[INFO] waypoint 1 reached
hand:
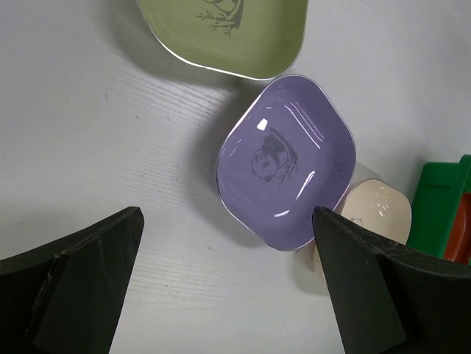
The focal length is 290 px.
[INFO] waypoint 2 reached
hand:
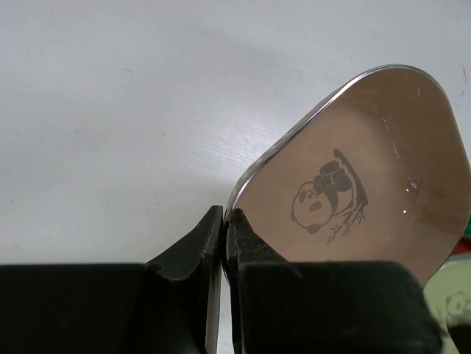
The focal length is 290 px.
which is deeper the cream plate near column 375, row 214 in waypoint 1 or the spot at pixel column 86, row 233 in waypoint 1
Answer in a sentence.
As for the cream plate near column 375, row 214 in waypoint 1 and the spot at pixel column 86, row 233 in waypoint 1, the farther away is the cream plate near column 375, row 214 in waypoint 1.

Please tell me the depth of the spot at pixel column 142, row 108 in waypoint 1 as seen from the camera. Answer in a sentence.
The camera sees the spot at pixel column 142, row 108 in waypoint 1 at a depth of 22.4 centimeters.

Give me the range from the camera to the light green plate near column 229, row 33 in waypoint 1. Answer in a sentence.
The scene depth at the light green plate near column 229, row 33 in waypoint 1 is 24.8 centimeters.

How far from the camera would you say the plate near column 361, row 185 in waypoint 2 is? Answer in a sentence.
The estimated depth of the plate near column 361, row 185 in waypoint 2 from the camera is 17.2 centimeters.

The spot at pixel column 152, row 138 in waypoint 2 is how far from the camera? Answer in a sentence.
Along the camera's viewing axis, the spot at pixel column 152, row 138 in waypoint 2 is 31.6 centimeters out.

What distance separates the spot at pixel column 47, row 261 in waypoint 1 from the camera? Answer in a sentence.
The picture puts the spot at pixel column 47, row 261 in waypoint 1 at a depth of 8.0 centimeters.

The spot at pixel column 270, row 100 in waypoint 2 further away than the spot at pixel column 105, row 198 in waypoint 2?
yes

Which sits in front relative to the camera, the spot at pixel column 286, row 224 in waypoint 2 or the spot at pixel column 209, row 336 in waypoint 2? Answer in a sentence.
Of the spot at pixel column 286, row 224 in waypoint 2 and the spot at pixel column 209, row 336 in waypoint 2, the shallower in depth is the spot at pixel column 209, row 336 in waypoint 2.

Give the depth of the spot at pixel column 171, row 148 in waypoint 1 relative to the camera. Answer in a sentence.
The distance between the camera and the spot at pixel column 171, row 148 in waypoint 1 comes out to 24.0 centimeters.

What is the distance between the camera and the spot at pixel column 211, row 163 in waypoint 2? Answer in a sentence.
Relative to the camera, the spot at pixel column 211, row 163 in waypoint 2 sits at a depth of 32.7 centimeters.

